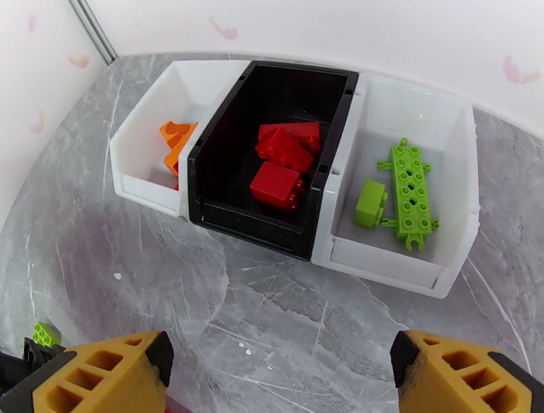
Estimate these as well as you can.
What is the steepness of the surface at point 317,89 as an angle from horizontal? 87 degrees.
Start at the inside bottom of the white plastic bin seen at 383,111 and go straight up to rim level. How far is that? 0.075 m.
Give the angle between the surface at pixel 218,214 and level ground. 50 degrees.
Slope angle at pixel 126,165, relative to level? 87 degrees.
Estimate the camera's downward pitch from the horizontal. 61 degrees.
